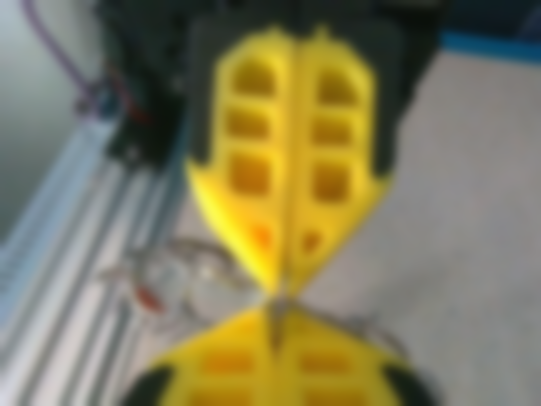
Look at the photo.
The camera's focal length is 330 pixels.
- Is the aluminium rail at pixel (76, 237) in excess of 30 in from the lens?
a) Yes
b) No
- b
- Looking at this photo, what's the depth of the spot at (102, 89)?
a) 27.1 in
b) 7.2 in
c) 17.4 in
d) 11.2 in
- c
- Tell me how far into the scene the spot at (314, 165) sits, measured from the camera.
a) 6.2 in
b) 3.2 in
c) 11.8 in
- b
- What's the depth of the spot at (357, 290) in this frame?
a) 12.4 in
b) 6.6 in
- a
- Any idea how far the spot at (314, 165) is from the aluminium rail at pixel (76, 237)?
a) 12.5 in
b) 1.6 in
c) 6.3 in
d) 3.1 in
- a
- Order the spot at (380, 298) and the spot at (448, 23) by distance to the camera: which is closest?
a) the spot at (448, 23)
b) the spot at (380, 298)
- b
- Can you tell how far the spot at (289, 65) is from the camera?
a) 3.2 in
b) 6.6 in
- a
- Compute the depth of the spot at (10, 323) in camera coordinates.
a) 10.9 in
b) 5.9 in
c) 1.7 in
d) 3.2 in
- a
